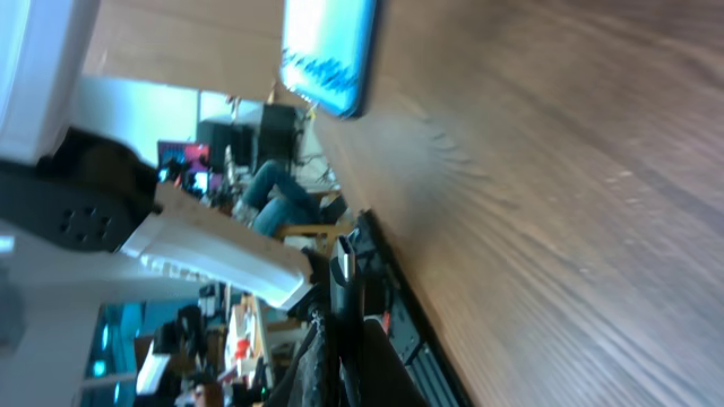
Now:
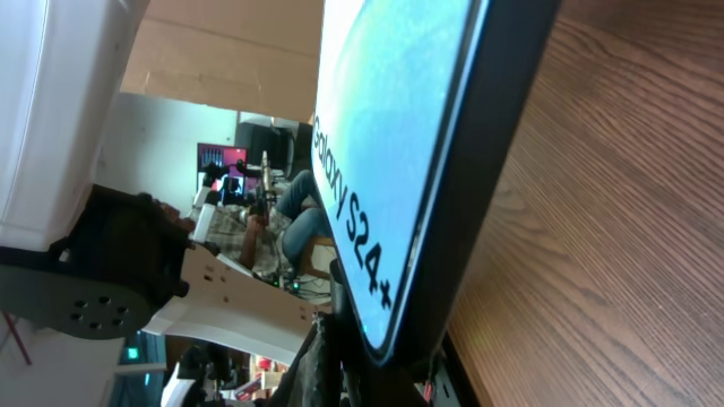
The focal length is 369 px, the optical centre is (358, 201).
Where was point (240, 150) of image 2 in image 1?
[202, 146]
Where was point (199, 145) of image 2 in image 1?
[159, 143]
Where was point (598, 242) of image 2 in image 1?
[510, 159]
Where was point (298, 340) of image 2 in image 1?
[263, 266]
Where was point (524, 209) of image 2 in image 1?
[456, 146]
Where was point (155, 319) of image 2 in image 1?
[134, 236]
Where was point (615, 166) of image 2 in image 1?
[519, 95]
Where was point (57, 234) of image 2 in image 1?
[45, 148]
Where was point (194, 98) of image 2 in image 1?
[152, 79]
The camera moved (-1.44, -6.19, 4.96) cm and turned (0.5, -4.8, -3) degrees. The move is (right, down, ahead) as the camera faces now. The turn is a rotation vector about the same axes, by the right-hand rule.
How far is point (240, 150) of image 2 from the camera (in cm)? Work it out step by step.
In image 1: (202, 146)
Lens distortion: small
With the camera's turn undone = (202, 146) rotated by (-0.5, 4.8, 3) degrees = (240, 144)
Disparity in y = 144 − 150 = -6 px, too small to triangulate
Depth by eye ≈ 320.1 cm
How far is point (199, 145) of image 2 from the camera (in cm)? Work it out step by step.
In image 1: (159, 143)
Lens distortion: small
With the camera's turn undone = (159, 143) rotated by (-0.5, 4.8, 3) degrees = (201, 139)
Disparity in y = 139 − 145 = -6 px, too small to triangulate
Depth by eye ≈ 334.3 cm
